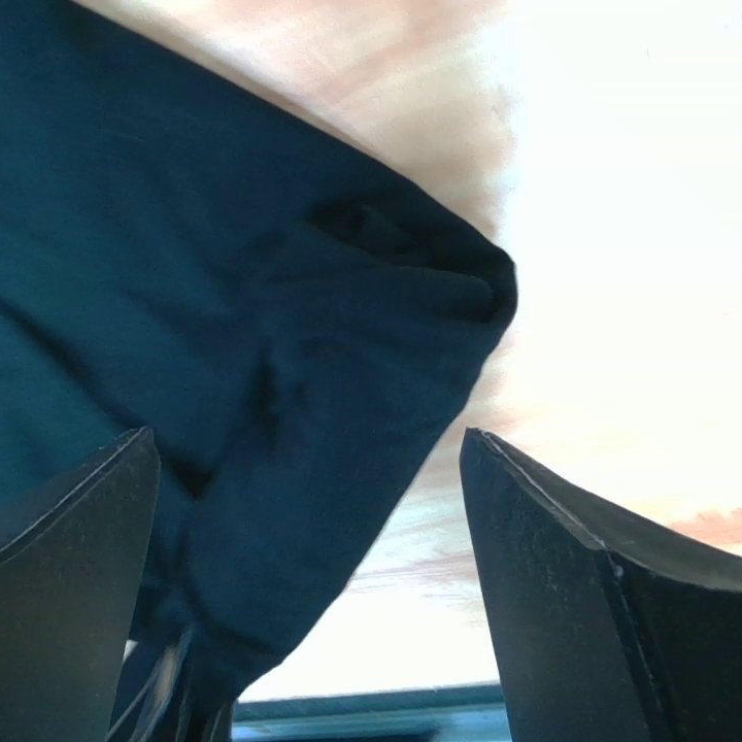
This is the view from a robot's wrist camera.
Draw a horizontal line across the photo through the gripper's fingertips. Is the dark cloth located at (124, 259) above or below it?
Above.
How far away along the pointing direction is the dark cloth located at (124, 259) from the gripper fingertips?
93 mm.
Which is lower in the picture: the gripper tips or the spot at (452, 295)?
The gripper tips.
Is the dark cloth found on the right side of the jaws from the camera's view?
No.
